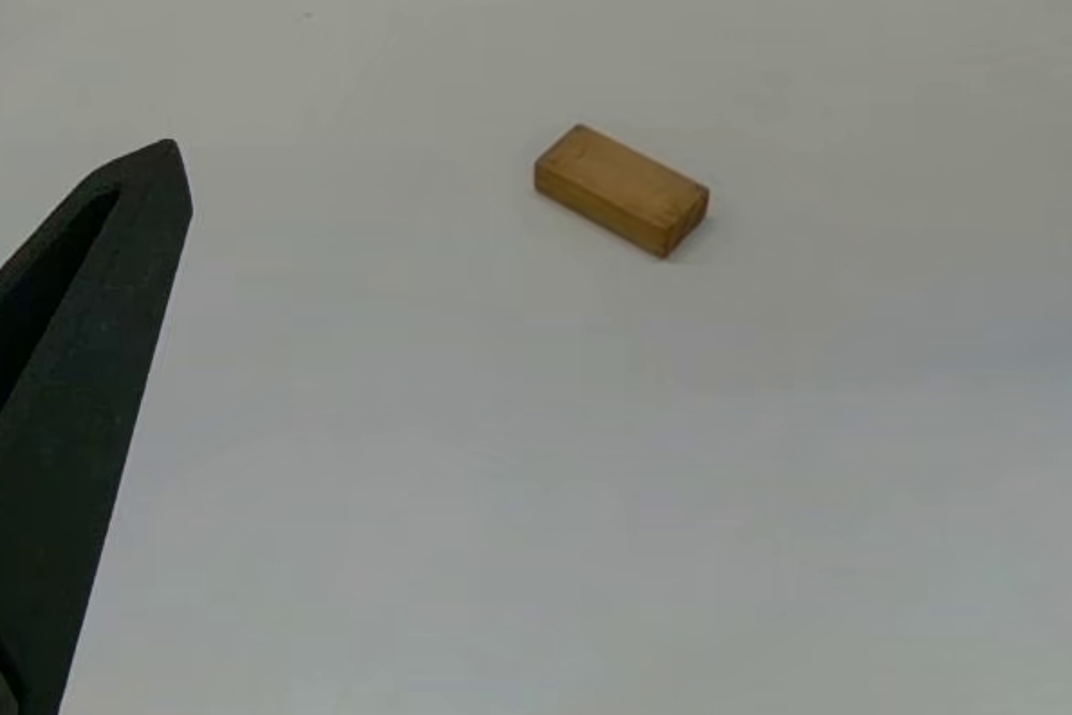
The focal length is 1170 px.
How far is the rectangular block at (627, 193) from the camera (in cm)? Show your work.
Real size ≈ 6.3 cm
Endpoints: (548, 150), (694, 229)
Size in pixels = √((694 − 548)² + (229 − 150)²) = 166 px
Distance from the camera = focal length × real size / size in pixels = 1170 × 6.3 / 166 = 44.4 cm
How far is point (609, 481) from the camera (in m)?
0.356
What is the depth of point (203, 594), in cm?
32.8
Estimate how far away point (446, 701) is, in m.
0.306
